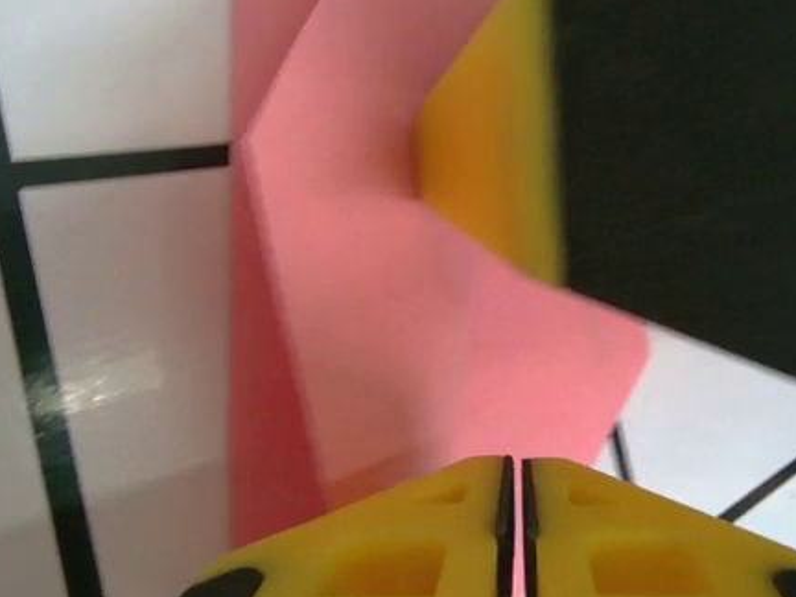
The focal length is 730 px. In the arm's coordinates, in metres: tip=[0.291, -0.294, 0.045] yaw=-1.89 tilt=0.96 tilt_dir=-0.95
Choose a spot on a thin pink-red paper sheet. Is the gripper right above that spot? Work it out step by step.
Thin pink-red paper sheet: at (398, 354)
Spot straight below the gripper: (377, 474)
Gap right in the picture ≈ 0.003 m
Gap up in the picture ≈ 0.020 m
Picture right, in the arm's axes = (cos(yaw), sin(yaw)) = (cos(-1.89), sin(-1.89)) = (-0.314, -0.949)
Picture up, in the arm's axes = (-sin(yaw), cos(yaw)) = (0.949, -0.314)
Move = gap right · picture right + gap up · picture up = 0.003 · (-0.314, -0.949) + 0.020 · (0.949, -0.314) = (0.018, -0.009) m
New position = tip + move = (0.291, -0.294) + (0.018, -0.009) = (0.309, -0.303) m
Length of the move = √(0.018² + (-0.009)²) = 0.02012 m
Lined up (within 0.02 m)? 0.02012 ≥ 0.02, so no
